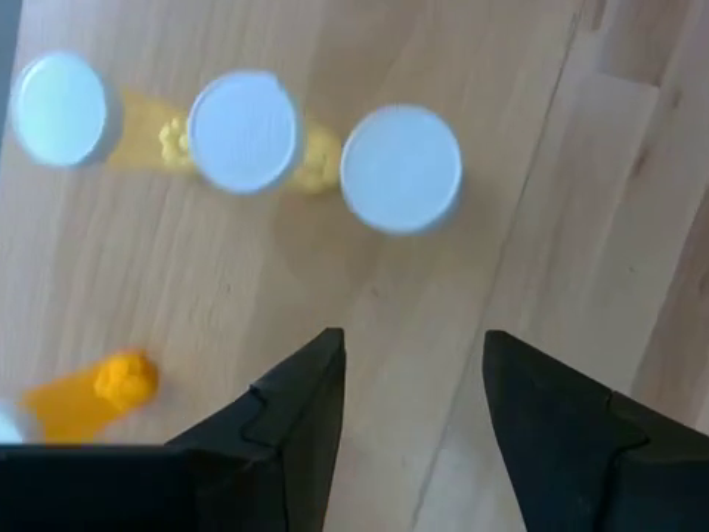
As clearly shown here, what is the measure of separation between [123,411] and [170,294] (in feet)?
0.152

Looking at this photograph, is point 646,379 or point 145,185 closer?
point 145,185

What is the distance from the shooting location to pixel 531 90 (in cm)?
14.8

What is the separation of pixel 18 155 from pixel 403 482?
194mm

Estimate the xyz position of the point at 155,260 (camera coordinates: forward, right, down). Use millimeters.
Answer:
(184, -75, -2)

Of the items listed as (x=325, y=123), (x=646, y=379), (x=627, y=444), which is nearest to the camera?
(x=627, y=444)

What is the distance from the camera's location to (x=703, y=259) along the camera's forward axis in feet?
0.895

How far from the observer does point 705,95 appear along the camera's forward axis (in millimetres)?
263

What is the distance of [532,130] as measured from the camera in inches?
5.90

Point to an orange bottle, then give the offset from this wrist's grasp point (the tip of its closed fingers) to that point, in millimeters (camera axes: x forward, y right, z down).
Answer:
(67,399), offset (48, -108, 23)

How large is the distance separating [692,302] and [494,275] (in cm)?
19.9

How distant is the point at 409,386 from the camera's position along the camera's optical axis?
16.9cm

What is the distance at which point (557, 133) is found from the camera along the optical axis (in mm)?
283

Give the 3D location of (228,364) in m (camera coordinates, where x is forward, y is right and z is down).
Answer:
(0.183, -0.048, 0.037)

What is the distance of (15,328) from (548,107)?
22.1 centimetres

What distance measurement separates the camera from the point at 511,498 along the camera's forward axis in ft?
1.039

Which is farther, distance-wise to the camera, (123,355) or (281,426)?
(123,355)

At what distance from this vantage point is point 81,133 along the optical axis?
0.384 feet
